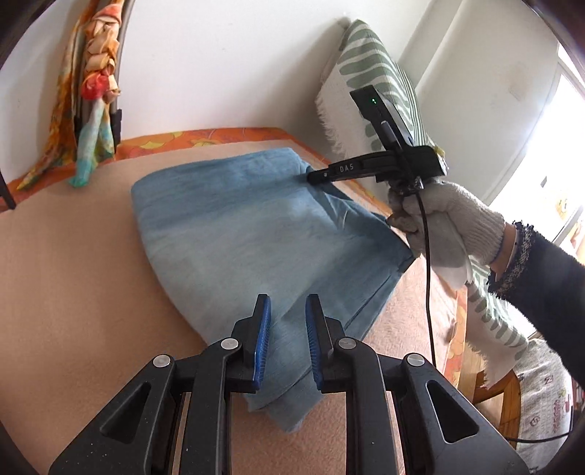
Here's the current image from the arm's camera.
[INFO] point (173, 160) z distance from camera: 27.5 centimetres
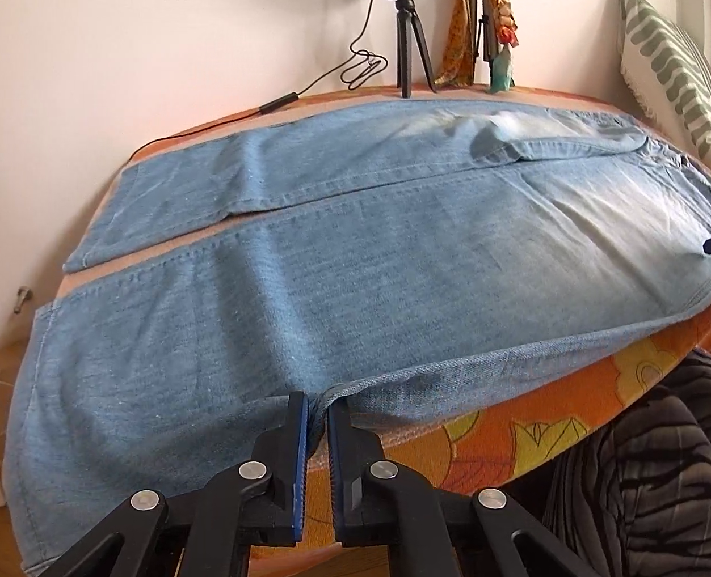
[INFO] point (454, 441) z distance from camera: 13.8 centimetres
